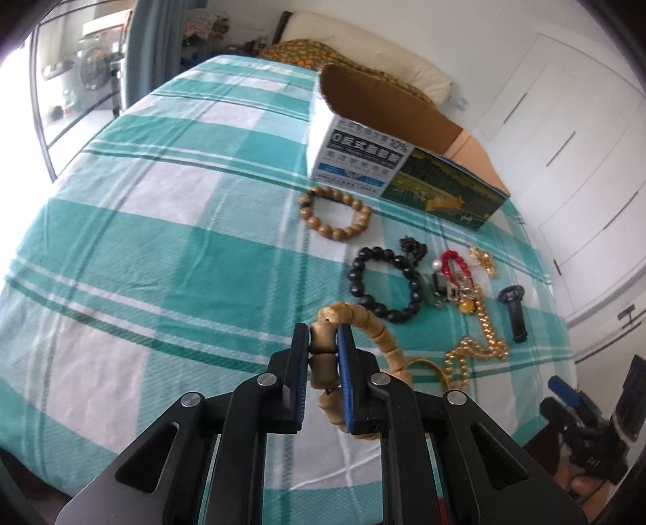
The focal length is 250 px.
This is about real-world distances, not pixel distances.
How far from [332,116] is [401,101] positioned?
0.773ft

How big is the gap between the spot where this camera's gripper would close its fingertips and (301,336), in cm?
2.8

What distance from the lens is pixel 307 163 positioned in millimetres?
258

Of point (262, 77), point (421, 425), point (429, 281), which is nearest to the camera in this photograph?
point (421, 425)

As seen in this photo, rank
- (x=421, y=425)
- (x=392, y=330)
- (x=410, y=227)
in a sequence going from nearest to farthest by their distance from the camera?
(x=421, y=425), (x=392, y=330), (x=410, y=227)

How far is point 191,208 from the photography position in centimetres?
18.4

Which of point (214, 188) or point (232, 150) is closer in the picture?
point (214, 188)

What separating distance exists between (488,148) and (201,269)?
294.8 cm

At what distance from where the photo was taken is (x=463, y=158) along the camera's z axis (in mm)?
374

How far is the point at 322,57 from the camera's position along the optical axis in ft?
4.756

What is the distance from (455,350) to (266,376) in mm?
189

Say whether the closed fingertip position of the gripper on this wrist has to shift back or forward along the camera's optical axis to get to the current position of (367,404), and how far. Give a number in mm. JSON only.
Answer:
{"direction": "back", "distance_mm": 61}

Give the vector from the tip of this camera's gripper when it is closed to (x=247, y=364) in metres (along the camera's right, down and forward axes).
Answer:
(-0.044, 0.024, 0.009)

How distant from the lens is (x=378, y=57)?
1.571 m

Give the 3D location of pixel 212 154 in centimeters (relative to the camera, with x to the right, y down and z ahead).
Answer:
(-11.4, -12.1, 22.8)

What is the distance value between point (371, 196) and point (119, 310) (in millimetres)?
268

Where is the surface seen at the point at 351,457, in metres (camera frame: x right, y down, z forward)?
(0.019, 0.121, 0.125)

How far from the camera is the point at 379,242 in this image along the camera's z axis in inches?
9.38

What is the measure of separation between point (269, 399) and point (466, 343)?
0.680ft

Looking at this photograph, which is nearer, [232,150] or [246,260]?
[246,260]

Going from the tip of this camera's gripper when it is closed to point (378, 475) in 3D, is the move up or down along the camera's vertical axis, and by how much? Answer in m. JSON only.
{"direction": "down", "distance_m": 0.104}

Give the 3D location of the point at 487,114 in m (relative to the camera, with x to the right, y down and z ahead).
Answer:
(1.915, -1.759, 1.977)

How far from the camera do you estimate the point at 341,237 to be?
21.4 cm

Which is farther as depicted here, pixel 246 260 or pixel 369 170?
pixel 369 170

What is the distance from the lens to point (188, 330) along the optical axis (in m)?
0.136

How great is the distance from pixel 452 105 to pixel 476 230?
2.709 metres

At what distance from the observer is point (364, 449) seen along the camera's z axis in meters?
0.130
